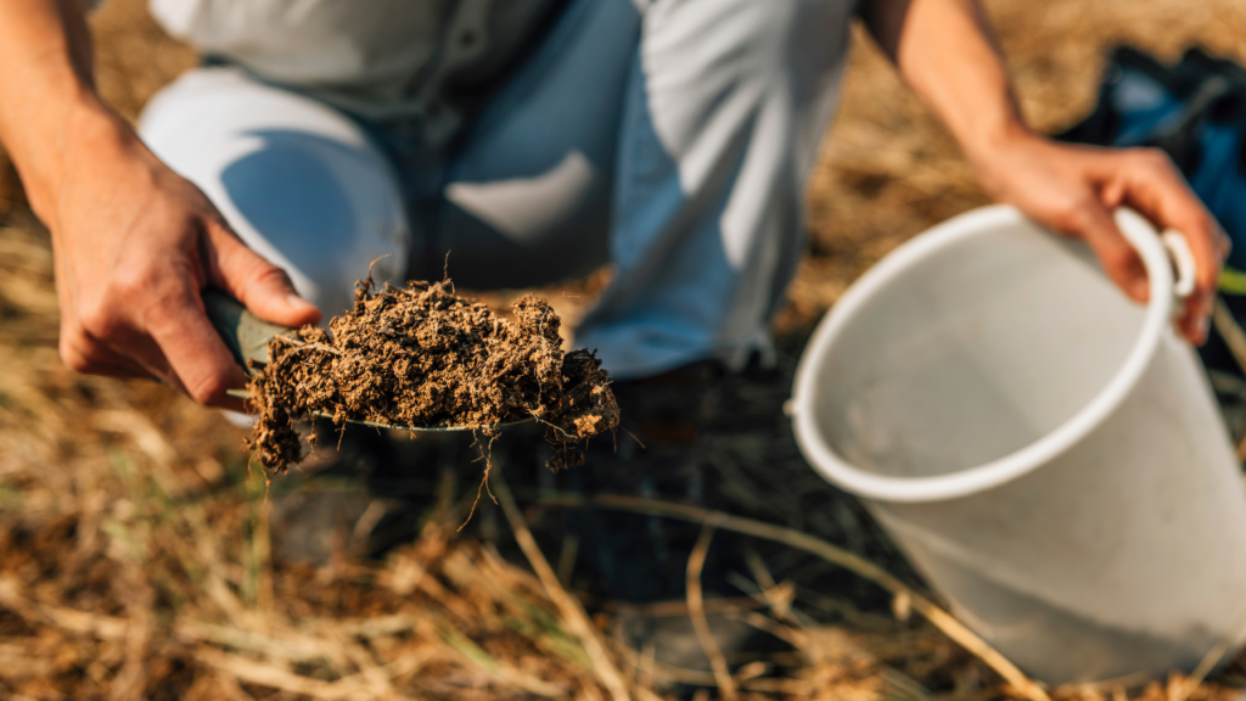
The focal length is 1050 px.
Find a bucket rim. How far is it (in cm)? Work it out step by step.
Position in the image: (1020, 455)
Opposite edges: (798, 444), (1169, 280)
Apparent span = √((1169 − 798)² + (444 − 280)²) = 406 px
True span ≈ 23.0 cm
Depth = focal length × true span / apparent span = 1050 × 23.0 / 406 = 59.5 cm
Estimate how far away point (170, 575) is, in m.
0.812
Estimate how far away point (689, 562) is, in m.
0.772
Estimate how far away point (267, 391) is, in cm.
46.4
